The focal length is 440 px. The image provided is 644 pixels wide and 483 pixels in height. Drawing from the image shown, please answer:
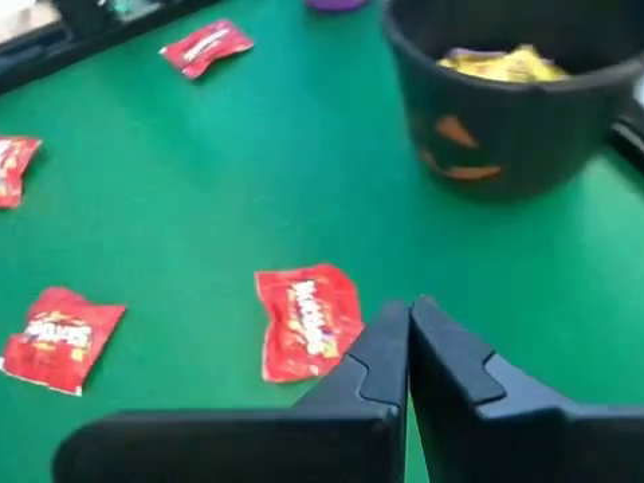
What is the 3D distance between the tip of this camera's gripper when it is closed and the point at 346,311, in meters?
0.21

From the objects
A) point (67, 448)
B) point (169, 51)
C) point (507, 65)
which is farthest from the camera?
point (169, 51)

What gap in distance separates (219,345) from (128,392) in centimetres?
7.1

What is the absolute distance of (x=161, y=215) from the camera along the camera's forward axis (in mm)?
405

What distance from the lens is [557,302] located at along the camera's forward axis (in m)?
0.29

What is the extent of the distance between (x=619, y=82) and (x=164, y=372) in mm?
340

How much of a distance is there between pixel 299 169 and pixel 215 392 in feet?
0.65

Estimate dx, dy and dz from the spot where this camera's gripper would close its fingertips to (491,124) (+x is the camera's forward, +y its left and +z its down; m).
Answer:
(0.134, -0.076, -0.086)

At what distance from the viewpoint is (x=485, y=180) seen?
0.30 m

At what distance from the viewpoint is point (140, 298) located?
0.37 meters

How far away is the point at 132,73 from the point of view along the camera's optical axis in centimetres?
52.5

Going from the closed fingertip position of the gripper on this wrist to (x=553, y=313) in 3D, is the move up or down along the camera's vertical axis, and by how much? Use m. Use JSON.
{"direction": "down", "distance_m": 0.031}

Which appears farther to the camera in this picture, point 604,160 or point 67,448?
point 604,160

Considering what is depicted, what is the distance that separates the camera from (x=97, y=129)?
0.48 metres

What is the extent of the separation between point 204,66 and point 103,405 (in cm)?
35.2

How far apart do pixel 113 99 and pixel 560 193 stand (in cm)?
46.9

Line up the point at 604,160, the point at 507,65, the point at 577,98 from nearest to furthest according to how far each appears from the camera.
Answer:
the point at 577,98
the point at 507,65
the point at 604,160

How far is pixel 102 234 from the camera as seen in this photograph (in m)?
0.41

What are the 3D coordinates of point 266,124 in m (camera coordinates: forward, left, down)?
(0.435, 0.053, -0.115)

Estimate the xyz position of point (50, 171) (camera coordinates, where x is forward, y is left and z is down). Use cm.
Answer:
(46.7, 27.2, -7.1)

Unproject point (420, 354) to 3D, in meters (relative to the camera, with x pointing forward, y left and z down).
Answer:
(0.084, -0.019, 0.022)

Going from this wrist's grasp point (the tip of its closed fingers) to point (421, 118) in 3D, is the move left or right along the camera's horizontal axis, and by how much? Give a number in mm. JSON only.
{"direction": "right", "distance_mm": 45}

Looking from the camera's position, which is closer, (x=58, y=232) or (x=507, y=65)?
(x=507, y=65)

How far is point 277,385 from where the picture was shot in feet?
1.00

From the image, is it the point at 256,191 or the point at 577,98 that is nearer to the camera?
the point at 577,98

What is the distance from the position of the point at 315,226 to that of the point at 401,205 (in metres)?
0.07

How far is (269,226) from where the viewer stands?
373 mm
